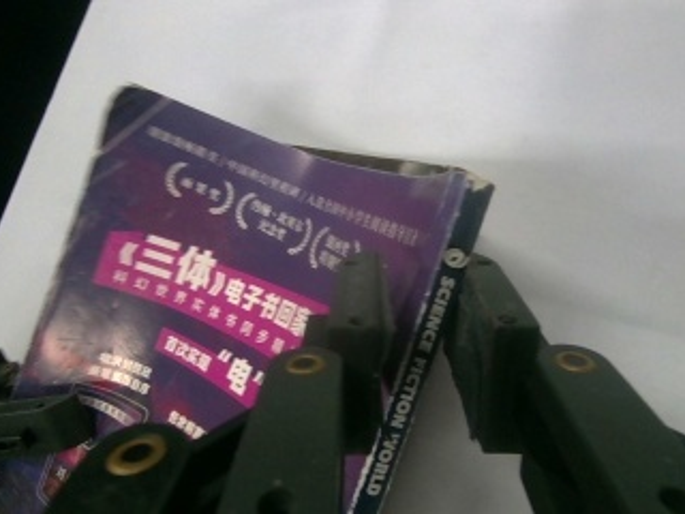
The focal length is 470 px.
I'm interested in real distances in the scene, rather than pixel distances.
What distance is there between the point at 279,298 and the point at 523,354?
9.8 cm

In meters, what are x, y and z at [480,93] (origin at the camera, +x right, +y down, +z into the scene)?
(0.047, -0.056, 0.156)

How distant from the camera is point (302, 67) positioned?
22.2cm

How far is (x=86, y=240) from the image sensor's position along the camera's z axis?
0.652 feet

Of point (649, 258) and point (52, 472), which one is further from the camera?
point (52, 472)

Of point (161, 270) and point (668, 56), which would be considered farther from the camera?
point (161, 270)

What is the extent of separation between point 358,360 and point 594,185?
0.092 metres

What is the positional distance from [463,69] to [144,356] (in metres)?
0.161

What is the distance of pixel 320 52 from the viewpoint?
21.7 centimetres

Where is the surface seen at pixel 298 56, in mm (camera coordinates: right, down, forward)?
(-21, -97, 226)

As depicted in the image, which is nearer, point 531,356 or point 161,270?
point 531,356

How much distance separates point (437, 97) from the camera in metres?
0.167

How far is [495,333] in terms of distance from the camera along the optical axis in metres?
0.069

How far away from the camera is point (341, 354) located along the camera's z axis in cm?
7.4

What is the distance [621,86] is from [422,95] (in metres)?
0.068

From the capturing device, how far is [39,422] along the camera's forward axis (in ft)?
0.620

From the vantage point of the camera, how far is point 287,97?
0.733 ft

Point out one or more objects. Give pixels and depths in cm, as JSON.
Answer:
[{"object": "purple book", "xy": [208, 279], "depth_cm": 17.3}]
